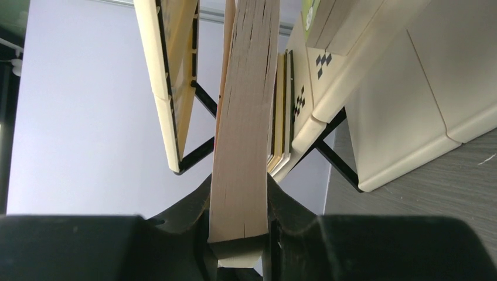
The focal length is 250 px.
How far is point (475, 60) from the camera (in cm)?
33.3
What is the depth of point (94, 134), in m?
0.76
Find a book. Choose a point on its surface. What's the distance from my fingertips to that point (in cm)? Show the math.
Where the fingertips would meet: pixel (240, 174), depth ≈ 14.9 cm
Book: pixel (238, 187), depth ≈ 9.4 cm
Ahead = object depth − fingertip depth = 9.4 − 14.9 = -5.5 cm
Right of the fingertips ≈ 0.1 cm
Down from the fingertips ≈ -0.2 cm
Total distance = √(ahead² + right² + down²) = √((-5.5)² + 0.1² + (-0.2)²) = 5.5 cm
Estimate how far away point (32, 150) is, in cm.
74.4
